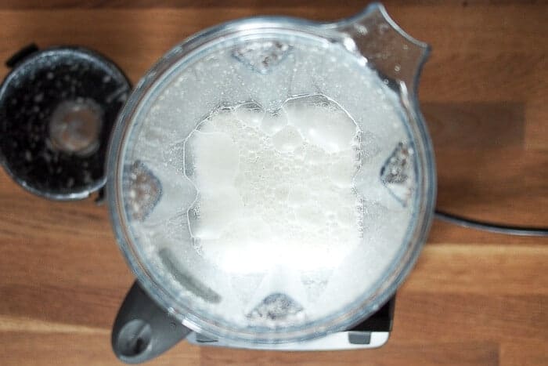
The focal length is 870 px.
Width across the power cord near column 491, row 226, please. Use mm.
7 mm.
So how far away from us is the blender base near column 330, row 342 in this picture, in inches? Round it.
26 in.
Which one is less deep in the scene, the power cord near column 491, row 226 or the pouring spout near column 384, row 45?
The pouring spout.
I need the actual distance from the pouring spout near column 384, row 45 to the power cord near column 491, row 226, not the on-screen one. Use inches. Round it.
7 in.
